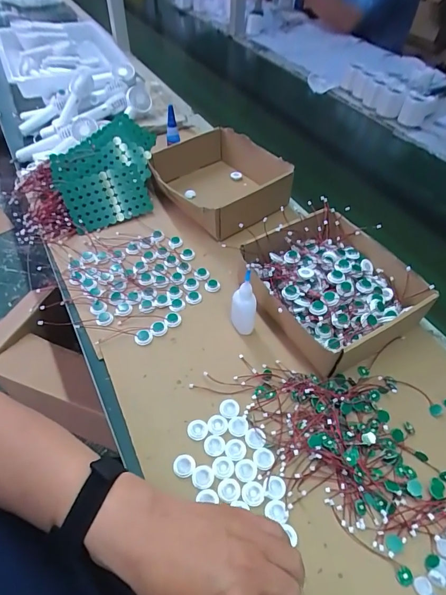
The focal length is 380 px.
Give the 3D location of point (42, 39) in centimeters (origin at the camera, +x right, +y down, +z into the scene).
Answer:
(-54.4, -77.6, 113.2)

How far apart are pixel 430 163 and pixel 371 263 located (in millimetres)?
481

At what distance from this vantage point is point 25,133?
0.897 metres

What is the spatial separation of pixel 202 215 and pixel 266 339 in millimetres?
242

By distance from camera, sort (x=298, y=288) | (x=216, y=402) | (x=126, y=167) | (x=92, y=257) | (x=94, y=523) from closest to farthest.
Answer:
(x=94, y=523) < (x=216, y=402) < (x=298, y=288) < (x=92, y=257) < (x=126, y=167)

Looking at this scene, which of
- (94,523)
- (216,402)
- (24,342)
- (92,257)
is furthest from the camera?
(24,342)

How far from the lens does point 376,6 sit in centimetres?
142.4

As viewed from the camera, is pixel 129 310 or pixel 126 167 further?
pixel 126 167

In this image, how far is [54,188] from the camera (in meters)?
0.640

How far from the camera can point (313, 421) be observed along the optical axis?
43.0cm

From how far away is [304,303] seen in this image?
0.493 metres

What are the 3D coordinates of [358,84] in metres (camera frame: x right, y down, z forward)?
(0.373, -0.587, 1.034)

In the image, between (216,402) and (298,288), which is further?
(298,288)

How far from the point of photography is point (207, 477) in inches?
15.62

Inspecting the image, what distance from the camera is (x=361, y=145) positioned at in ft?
3.565

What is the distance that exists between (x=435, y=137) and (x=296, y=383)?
2.576 feet

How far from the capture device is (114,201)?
663 mm

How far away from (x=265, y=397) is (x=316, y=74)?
1.096 metres

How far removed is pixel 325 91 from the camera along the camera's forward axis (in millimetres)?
1119

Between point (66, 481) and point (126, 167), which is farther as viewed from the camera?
point (126, 167)

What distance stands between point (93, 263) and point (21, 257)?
1227 millimetres

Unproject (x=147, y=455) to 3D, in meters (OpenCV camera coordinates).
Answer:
(-0.083, 0.172, 0.410)

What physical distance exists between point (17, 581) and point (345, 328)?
40.5 centimetres
